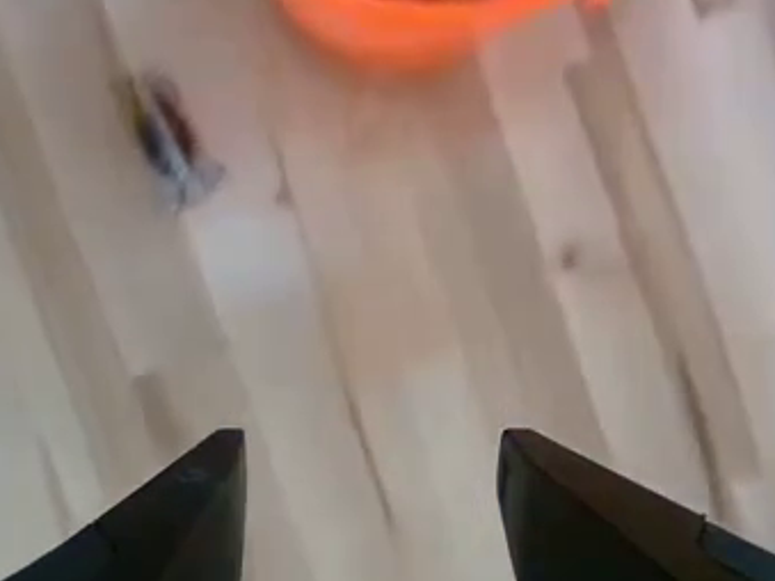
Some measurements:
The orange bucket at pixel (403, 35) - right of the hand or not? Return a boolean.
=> True
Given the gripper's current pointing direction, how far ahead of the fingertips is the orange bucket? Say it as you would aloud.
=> Thirteen centimetres
